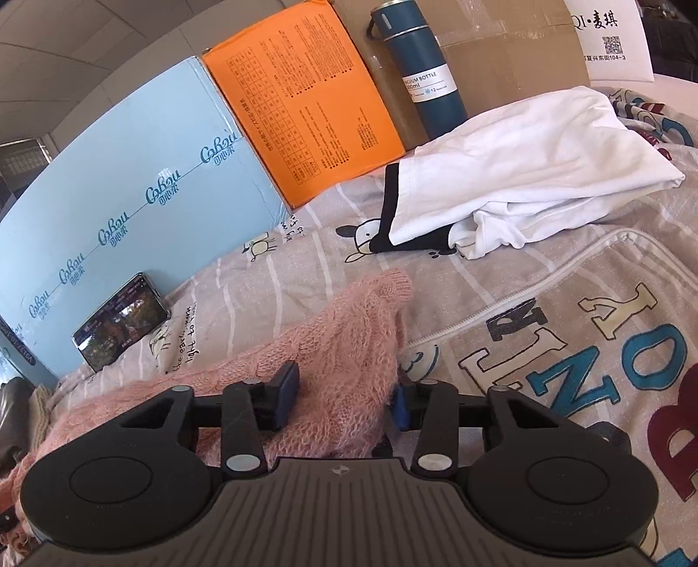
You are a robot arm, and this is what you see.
Compare the surface at (x=462, y=194) with the surface at (x=537, y=193): which one is closer to the camera? Reply in plain English.
The surface at (x=537, y=193) is closer to the camera.

Estimate how far from the lens the white garment seen at (x=515, y=183) is. (in meters) A rough figure will do. Reply in plain English.
I'd say 0.21 m.

Along the optical axis, what's the offset from the bed seen at (x=545, y=305) to the surface at (x=327, y=200) (meters)? A rough figure will do. Reply in plain English.
Roughly 0.24 m.

How much distance separates the camera from the surface at (x=353, y=107) (meters)? A rough figure will do. Reply in plain English.
Looks like 0.42 m.

